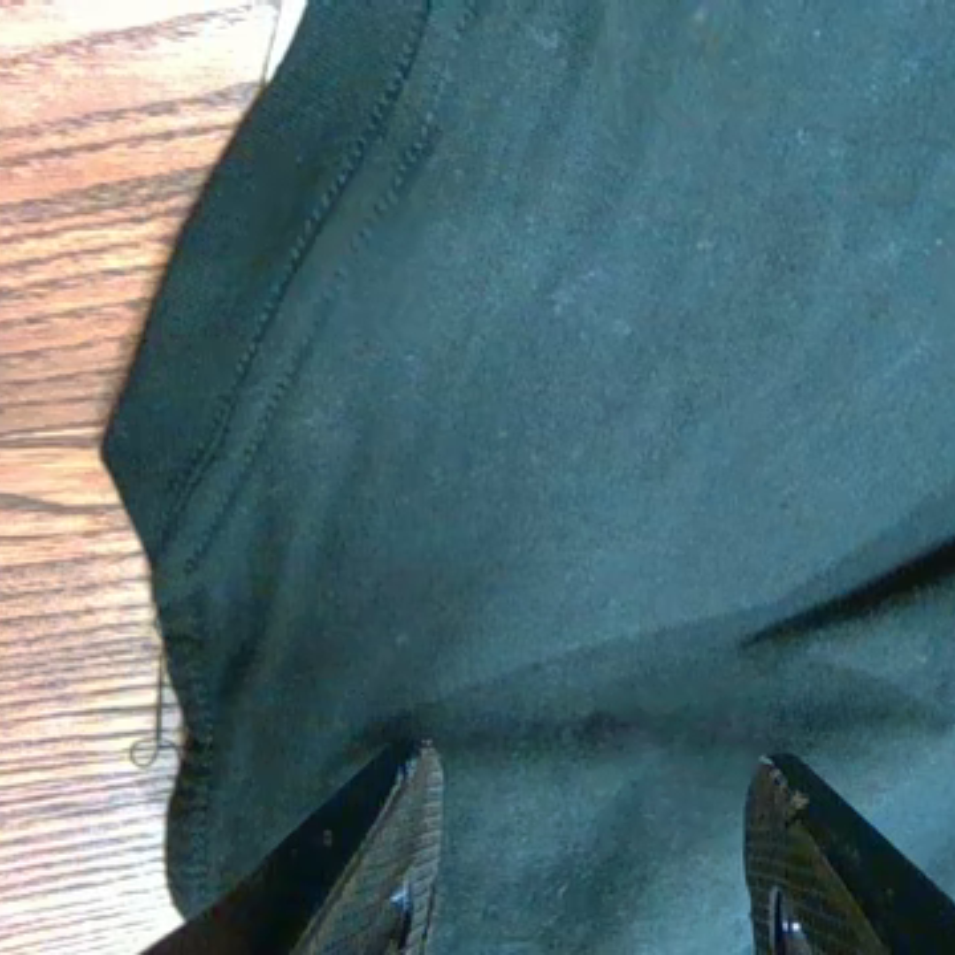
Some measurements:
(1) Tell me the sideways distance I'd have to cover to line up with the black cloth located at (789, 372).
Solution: Right 1.7 in
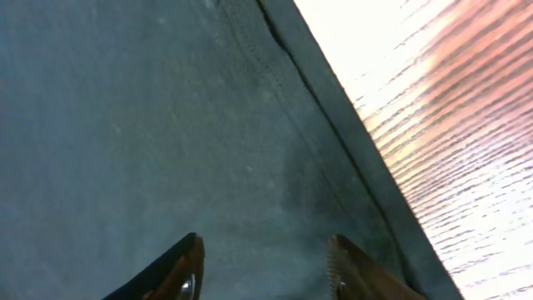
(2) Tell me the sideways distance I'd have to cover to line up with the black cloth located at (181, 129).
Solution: Left 2.1 in
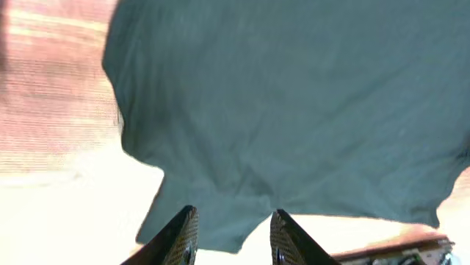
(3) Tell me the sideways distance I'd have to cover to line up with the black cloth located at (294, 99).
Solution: Right 3.0 in
